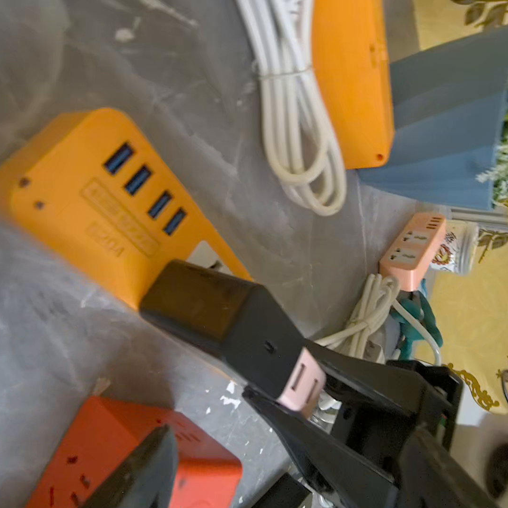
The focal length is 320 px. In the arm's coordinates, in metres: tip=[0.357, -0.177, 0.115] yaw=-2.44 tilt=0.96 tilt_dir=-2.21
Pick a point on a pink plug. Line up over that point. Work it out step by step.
Pink plug: pixel (302, 385)
Where the gripper would land: (112, 342)
Gap right in the picture ≈ 0.046 m
Gap up in the picture ≈ -0.017 m
Picture right, in the arm's axes = (cos(yaw), sin(yaw)) = (cos(-2.44), sin(-2.44)) = (-0.764, -0.645)
Picture up, in the arm's axes = (-sin(yaw), cos(yaw)) = (0.645, -0.764)
Move = gap right × picture right + gap up × picture up = 0.046 × (-0.764, -0.645) + (-0.017) × (0.645, -0.764) = (-0.046, -0.017) m
Target = tip + move = (0.357, -0.177) + (-0.046, -0.017) = (0.311, -0.194) m
Length of the move = √((-0.046)² + (-0.017)²) = 0.049 m
Lined up to begin with (within 0.02 m)? 0.049 ≥ 0.02, so no
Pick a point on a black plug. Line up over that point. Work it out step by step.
Black plug: pixel (221, 316)
Where the gripper would land: (112, 342)
Gap right in the picture ≈ 0.007 m
Gap up in the picture ≈ 0.030 m
Picture right, in the arm's axes = (cos(yaw), sin(yaw)) = (cos(-2.44), sin(-2.44)) = (-0.764, -0.645)
Picture up, in the arm's axes = (-sin(yaw), cos(yaw)) = (0.645, -0.764)
Move = gap right × picture right + gap up × picture up = 0.007 × (-0.764, -0.645) + 0.030 × (0.645, -0.764) = (0.014, -0.027) m
Target = tip + move = (0.357, -0.177) + (0.014, -0.027) = (0.371, -0.204) m
Length of the move = √(0.014² + (-0.027)²) = 0.030 m
Lined up to begin with (within 0.02 m)? 0.030 ≥ 0.02, so no
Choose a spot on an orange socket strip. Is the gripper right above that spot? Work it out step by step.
Orange socket strip: pixel (75, 198)
Where the gripper would land: (112, 342)
Gap right in the picture ≈ -0.018 m
Gap up in the picture ≈ 0.067 m
Picture right, in the arm's axes = (cos(yaw), sin(yaw)) = (cos(-2.44), sin(-2.44)) = (-0.764, -0.645)
Picture up, in the arm's axes = (-sin(yaw), cos(yaw)) = (0.645, -0.764)
Move = gap right × picture right + gap up × picture up = -0.018 × (-0.764, -0.645) + 0.067 × (0.645, -0.764) = (0.057, -0.040) m
Target = tip + move = (0.357, -0.177) + (0.057, -0.040) = (0.414, -0.217) m
Length of the move = √(0.057² + (-0.040)²) = 0.070 m
Lined up (within 0.02 m)? 0.070 ≥ 0.02, so no
